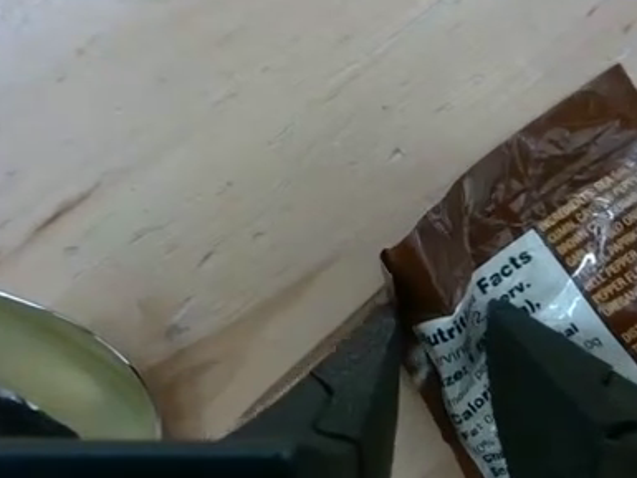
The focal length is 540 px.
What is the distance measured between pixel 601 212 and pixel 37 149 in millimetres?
97

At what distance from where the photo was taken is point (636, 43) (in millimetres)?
87

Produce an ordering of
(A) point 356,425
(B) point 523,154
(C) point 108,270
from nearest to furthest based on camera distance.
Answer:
(A) point 356,425, (B) point 523,154, (C) point 108,270

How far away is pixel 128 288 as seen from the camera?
10.2 centimetres

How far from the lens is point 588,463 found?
5.7 cm

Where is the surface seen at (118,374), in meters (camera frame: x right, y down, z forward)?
(-0.034, 0.024, 0.099)

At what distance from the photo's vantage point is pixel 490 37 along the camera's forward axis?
9.0 cm

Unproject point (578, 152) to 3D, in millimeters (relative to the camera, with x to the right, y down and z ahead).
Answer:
(41, -14, 80)

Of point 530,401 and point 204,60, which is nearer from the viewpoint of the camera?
point 530,401

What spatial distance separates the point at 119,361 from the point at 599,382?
0.079 m

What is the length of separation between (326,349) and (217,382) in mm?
21

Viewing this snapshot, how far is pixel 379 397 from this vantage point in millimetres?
73

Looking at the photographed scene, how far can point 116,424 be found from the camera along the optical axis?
95mm

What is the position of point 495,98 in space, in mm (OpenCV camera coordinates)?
(31, -25, 91)

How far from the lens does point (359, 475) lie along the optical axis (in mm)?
63

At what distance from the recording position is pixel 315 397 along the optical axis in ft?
0.225

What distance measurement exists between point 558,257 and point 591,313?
10 millimetres

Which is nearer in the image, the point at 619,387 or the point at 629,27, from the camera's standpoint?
the point at 619,387

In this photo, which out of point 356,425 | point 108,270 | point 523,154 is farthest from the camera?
point 108,270

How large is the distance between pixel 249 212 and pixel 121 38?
0.037 meters

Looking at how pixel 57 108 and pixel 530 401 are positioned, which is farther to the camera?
pixel 57 108

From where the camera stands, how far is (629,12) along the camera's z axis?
86 millimetres

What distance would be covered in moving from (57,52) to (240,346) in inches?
2.40
